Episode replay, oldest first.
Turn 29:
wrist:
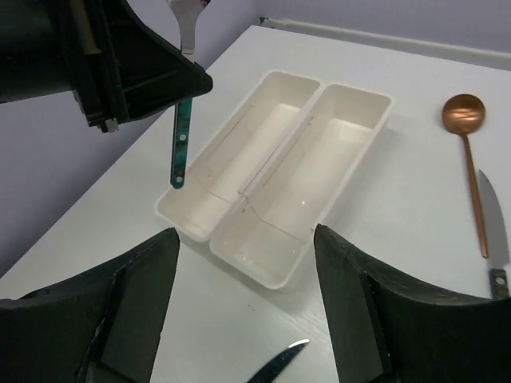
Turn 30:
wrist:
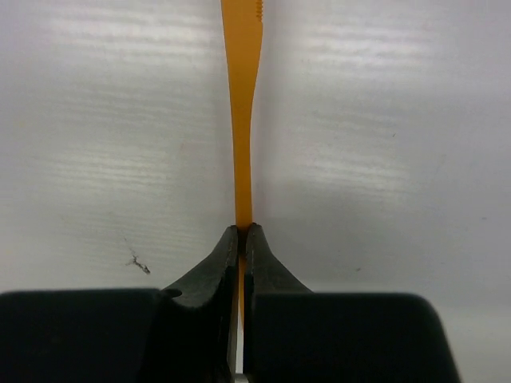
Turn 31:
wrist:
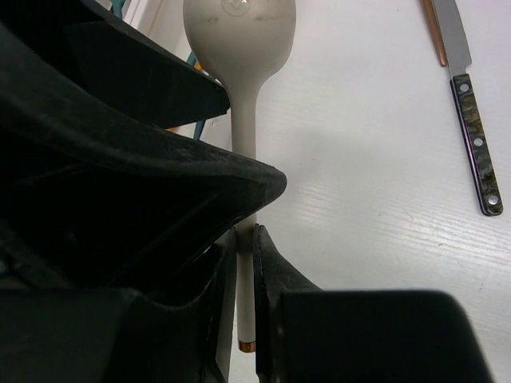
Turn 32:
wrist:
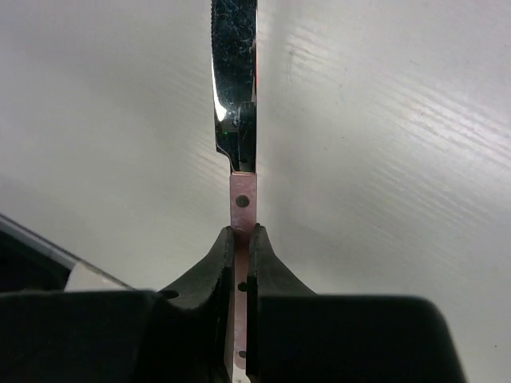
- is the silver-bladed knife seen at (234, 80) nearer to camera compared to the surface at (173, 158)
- yes
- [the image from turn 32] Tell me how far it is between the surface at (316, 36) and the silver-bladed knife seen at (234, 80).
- A straight line from the surface at (316, 36) to the silver-bladed knife seen at (234, 80) would be 3.1 inches long.
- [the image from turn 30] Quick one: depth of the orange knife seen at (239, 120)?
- The range from the camera to the orange knife seen at (239, 120) is 5.3 inches.
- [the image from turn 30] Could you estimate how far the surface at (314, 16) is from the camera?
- Along the camera's viewing axis, the surface at (314, 16) is 5.3 inches out.
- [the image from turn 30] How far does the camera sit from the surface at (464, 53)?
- The photo places the surface at (464, 53) at a depth of 5.5 inches.
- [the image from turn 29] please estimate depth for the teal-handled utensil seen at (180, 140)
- Measured from the camera, the teal-handled utensil seen at (180, 140) is 10.9 inches away.
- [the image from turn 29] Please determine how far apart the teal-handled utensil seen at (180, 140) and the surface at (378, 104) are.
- The distance from the teal-handled utensil seen at (180, 140) to the surface at (378, 104) is 10.1 inches.
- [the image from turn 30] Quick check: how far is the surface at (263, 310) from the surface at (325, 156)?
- The surface at (325, 156) lies at a distance from the surface at (263, 310) of about 5.1 inches.
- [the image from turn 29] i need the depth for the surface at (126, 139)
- The distance between the camera and the surface at (126, 139) comes out to 23.1 inches.
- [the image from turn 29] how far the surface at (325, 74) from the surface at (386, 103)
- The distance of the surface at (325, 74) from the surface at (386, 103) is about 6.8 inches.
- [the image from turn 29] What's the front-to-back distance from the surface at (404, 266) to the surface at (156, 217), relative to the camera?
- The depth of the surface at (156, 217) exceeds that of the surface at (404, 266) by 4.9 inches.
